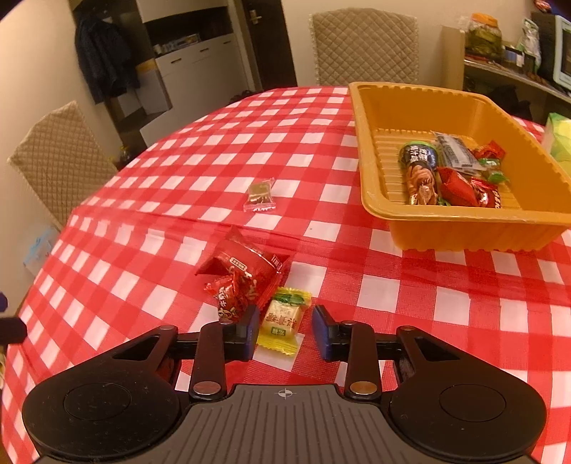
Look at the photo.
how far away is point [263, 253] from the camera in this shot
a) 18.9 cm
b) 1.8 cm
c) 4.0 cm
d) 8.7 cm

a

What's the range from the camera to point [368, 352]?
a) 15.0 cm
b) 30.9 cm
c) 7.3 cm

c

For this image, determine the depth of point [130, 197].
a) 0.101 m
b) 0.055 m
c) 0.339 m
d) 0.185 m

c

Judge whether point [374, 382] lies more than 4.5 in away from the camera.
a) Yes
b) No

b

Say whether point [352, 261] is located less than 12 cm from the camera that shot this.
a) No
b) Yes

a

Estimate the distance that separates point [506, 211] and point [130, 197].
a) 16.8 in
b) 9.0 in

a

